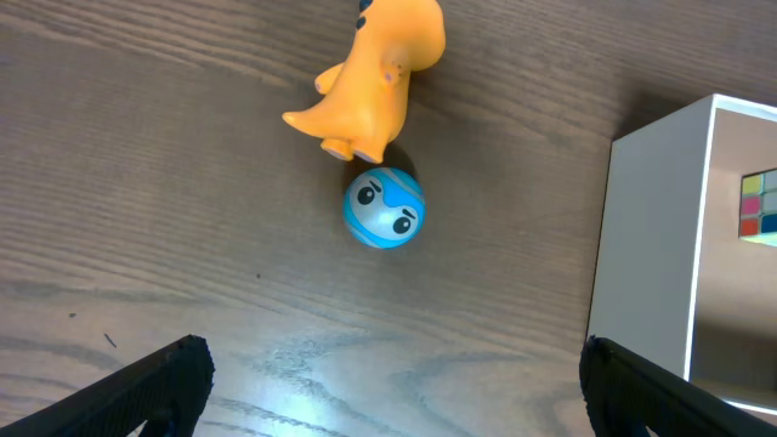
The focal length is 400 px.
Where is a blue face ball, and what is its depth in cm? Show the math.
Position in the image: (384, 208)
Edge pixels: (344, 208), (424, 208)
Span in pixels = 424 - 344 = 80 px
Actual span: about 5.5 cm
Distance from the camera = focal length * actual span / span in pixels = 400 * 5.5 / 80 = 27.5 cm
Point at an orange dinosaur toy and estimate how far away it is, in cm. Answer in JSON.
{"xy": [355, 119], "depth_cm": 26.8}
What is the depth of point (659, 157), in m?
0.28
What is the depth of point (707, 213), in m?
0.34
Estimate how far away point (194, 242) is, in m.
0.30
